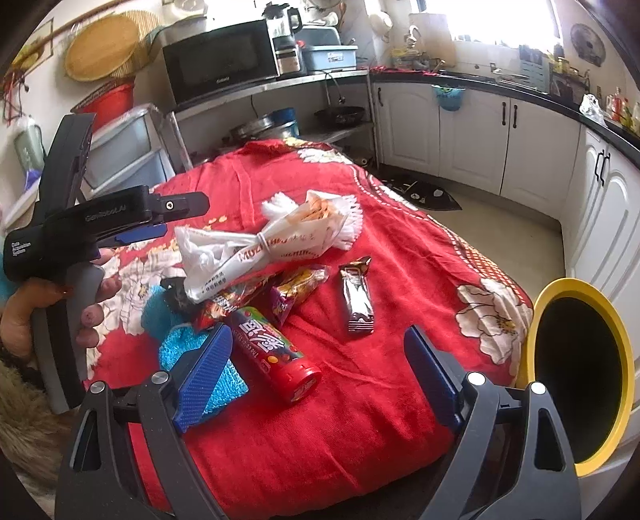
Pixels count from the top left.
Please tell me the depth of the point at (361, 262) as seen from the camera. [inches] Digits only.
9.2
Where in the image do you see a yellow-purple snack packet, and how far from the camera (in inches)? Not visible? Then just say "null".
(296, 290), 8.2 inches
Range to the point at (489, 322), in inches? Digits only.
6.8
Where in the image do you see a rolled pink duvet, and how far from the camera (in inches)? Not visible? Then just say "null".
null
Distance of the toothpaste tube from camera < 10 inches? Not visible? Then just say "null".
null
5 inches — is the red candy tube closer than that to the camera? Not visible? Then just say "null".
No.
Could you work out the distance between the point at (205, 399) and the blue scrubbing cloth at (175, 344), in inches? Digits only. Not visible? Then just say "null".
4.9
